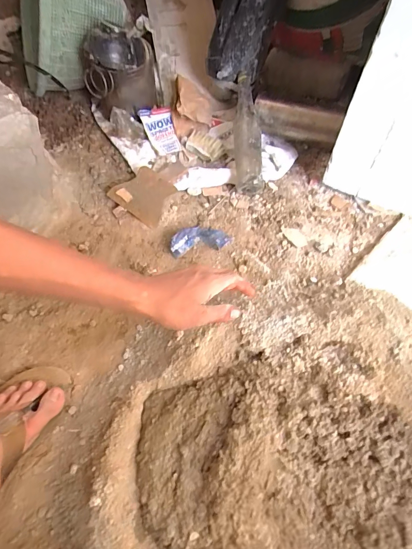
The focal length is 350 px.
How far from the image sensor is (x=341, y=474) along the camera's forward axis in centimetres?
50.0

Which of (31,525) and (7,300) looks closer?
(31,525)

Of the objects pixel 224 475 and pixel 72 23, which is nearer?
pixel 224 475

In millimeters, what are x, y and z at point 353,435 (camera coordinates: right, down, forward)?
(215, 234, 504)

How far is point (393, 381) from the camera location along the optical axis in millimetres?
530

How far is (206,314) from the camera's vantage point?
1.431ft

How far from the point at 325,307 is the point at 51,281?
439 millimetres

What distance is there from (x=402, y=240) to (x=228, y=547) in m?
0.598

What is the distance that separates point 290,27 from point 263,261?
0.494 meters

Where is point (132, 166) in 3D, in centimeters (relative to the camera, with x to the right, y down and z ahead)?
(-16.9, -24.9, 82.3)

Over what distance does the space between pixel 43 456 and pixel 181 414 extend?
0.229 meters

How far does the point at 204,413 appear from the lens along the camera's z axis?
517 mm

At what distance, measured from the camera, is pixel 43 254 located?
0.349m

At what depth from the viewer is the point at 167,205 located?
0.762m

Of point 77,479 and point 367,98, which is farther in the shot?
point 367,98

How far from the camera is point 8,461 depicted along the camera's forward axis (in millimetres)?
497

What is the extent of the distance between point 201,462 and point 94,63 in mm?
792

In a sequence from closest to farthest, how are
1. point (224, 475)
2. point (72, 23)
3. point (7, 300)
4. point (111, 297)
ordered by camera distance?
1. point (111, 297)
2. point (224, 475)
3. point (7, 300)
4. point (72, 23)

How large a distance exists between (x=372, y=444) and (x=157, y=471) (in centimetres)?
31.3

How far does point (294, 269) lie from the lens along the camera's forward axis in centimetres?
68.4

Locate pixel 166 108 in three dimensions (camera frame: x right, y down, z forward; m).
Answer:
(-0.098, -0.406, 0.881)

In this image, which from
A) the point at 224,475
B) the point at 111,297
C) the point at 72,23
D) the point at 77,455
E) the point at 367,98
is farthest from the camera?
the point at 72,23

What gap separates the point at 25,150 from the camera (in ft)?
1.893
